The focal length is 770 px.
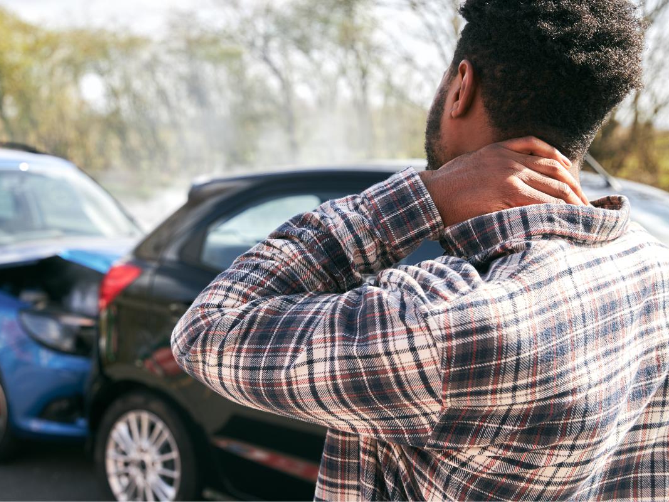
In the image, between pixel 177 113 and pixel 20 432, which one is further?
pixel 177 113

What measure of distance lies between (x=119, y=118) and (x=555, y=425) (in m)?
12.5

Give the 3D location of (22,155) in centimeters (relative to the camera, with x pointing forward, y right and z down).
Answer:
(554, -229, -70)

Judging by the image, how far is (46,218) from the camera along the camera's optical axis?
521cm

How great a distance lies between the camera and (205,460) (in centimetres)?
327

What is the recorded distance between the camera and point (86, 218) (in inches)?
212

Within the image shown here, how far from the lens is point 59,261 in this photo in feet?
14.4

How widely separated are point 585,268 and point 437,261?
0.66 feet

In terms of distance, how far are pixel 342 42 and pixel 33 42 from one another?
808 cm

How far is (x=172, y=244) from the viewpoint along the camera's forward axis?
11.4 ft

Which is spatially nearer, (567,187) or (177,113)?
(567,187)

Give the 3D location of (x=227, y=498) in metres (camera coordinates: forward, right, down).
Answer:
(3.21, -0.45, 1.04)

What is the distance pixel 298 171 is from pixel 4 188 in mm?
2750

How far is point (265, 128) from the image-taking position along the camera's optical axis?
10.9 metres

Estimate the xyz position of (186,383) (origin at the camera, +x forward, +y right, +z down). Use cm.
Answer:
(320, -62, 56)

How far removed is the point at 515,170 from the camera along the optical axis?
3.68ft

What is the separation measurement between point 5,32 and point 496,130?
15.9 meters

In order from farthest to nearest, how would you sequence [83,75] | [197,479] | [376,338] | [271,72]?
[83,75] → [271,72] → [197,479] → [376,338]

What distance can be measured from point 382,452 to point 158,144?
11605 millimetres

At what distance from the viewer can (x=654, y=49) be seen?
24.2 feet

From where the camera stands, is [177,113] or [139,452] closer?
[139,452]

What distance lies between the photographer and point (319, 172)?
3251mm

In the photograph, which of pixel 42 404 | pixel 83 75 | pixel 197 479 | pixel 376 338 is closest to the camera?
pixel 376 338
